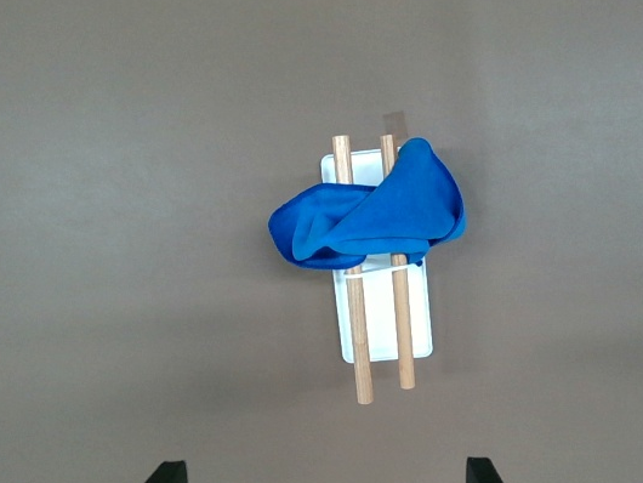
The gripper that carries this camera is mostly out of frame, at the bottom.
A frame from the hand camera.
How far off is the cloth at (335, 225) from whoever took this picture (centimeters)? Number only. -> 38.2
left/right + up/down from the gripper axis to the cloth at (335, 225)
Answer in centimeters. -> left 0.9; up 9.6
